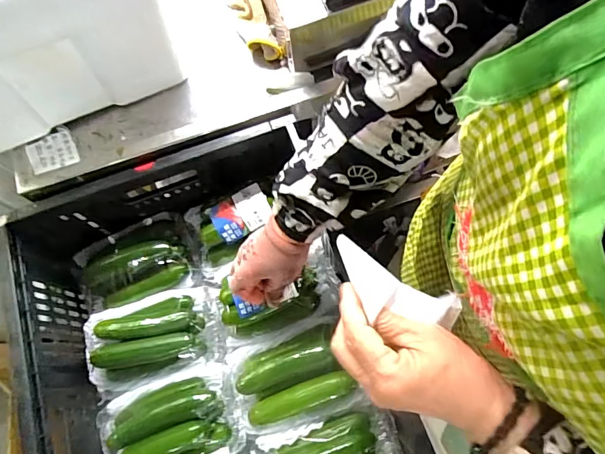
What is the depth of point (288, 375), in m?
0.513
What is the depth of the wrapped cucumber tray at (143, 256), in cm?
60.4
